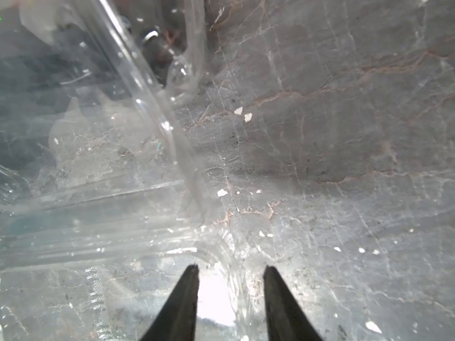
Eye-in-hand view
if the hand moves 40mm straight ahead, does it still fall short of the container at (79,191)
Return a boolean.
True
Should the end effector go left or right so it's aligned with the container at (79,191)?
Pretty sure it's left.
